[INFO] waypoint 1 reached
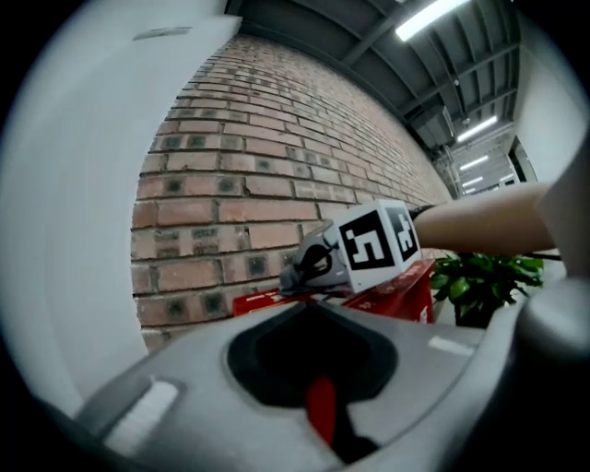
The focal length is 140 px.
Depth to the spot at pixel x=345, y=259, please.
14.7 centimetres

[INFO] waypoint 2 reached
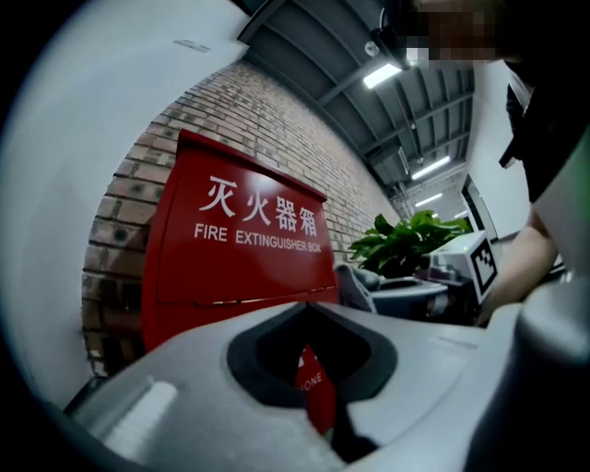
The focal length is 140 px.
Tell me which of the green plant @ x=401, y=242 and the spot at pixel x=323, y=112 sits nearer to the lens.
the green plant @ x=401, y=242

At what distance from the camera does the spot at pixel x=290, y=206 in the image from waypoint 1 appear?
33.2 centimetres

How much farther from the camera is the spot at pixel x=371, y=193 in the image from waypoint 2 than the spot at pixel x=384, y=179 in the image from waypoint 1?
134.8 centimetres

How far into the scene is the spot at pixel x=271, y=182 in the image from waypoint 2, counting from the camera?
26.2 centimetres

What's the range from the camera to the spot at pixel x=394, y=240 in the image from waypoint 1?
9.9 centimetres

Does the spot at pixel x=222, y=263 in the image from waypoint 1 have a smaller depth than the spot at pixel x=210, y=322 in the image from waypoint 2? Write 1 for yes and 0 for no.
0

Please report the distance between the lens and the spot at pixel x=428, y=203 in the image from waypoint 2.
342.1 centimetres

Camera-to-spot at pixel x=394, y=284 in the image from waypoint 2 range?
17.0 centimetres

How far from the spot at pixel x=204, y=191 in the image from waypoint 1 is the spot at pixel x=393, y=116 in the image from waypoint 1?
270.3 centimetres

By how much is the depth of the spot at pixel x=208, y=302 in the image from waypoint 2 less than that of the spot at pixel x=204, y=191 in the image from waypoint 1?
11.7 centimetres

